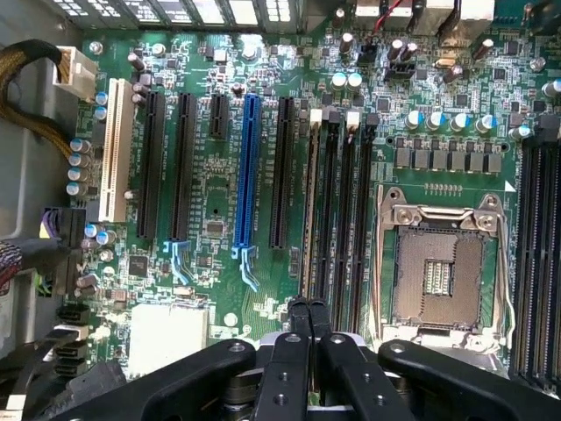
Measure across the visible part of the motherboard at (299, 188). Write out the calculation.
Actual size ≈ 27.4 cm
Endpoints: (68, 191), (530, 187)
Size in the image = √((530 - 68)² + (191 - 187)²) = 462 px
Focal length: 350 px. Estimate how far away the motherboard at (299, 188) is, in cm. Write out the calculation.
Depth = focal length × actual size / size in the image = 350 × 27.4 / 462 = 20.8 cm
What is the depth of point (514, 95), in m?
0.201
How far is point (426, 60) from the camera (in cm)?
20.5
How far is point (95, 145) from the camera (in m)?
0.217
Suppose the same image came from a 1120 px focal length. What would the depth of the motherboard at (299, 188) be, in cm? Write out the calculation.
Depth = focal length × actual size / size in the image = 1120 × 27.4 / 462 = 66.4 cm
